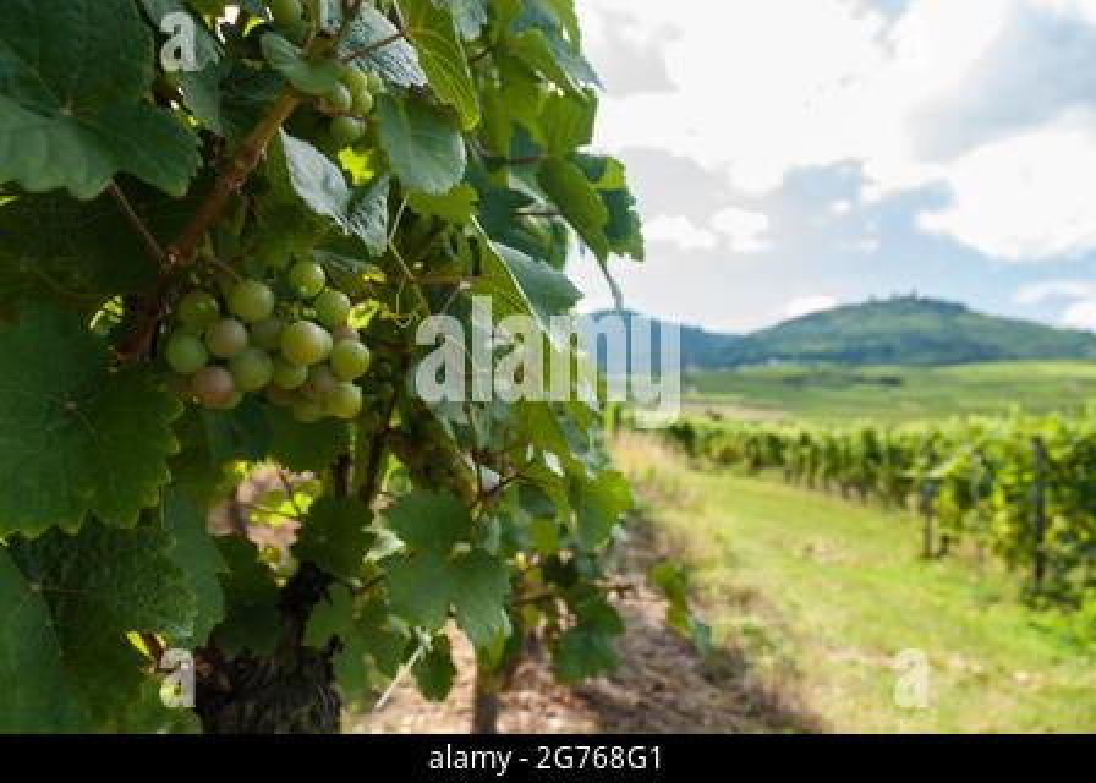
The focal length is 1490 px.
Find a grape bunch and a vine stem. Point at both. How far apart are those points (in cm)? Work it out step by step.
Grape bunch: pixel (270, 346), depth ≈ 66.0 cm
Vine stem: pixel (138, 223), depth ≈ 63.4 cm
Gap across the image ≈ 7.2 cm
Depth gap = 66.0 - 63.4 = 2.6 cm
Straight-line distance = √(gap across the image² + depth gap²) = √(7.2² + 2.6²) = 7.7 cm
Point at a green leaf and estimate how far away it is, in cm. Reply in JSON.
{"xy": [444, 568], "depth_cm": 86.7}
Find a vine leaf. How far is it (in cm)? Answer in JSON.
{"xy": [108, 605], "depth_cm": 61.6}
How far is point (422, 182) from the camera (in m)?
0.66
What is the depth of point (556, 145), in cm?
95.6
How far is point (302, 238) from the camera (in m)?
0.67
